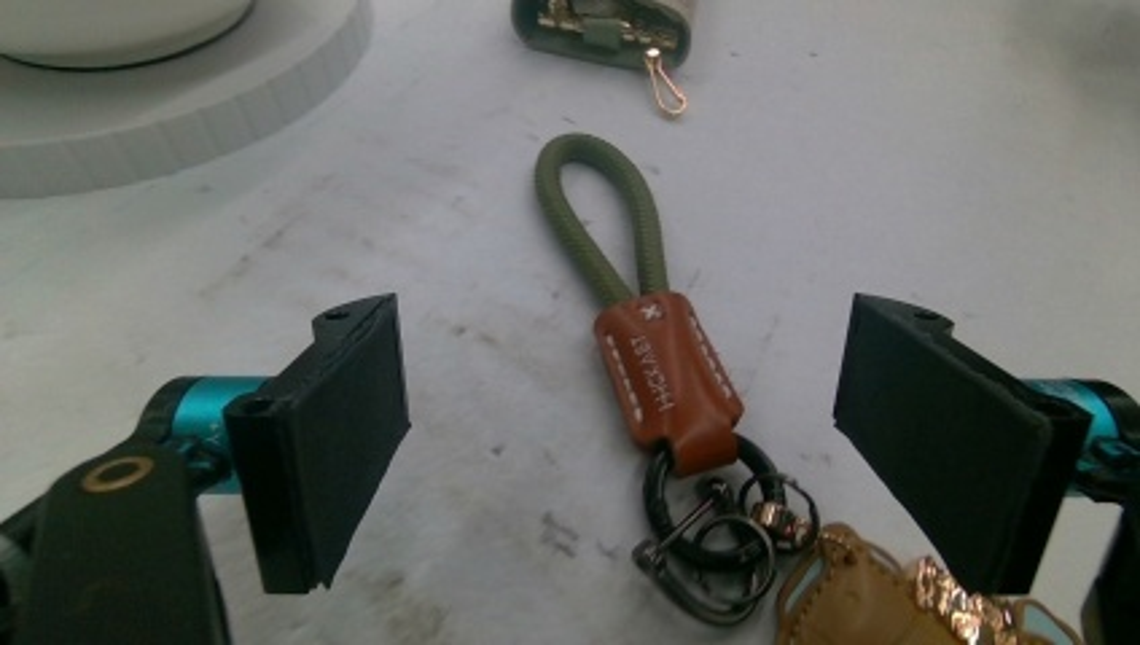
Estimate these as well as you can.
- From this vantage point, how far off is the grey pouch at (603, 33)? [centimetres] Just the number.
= 19.6
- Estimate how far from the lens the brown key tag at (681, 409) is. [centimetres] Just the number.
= 11.6
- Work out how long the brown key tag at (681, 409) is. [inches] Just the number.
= 1.6
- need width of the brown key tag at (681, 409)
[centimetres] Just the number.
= 2.3
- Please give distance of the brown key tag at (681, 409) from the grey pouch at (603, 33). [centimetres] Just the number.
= 14.0
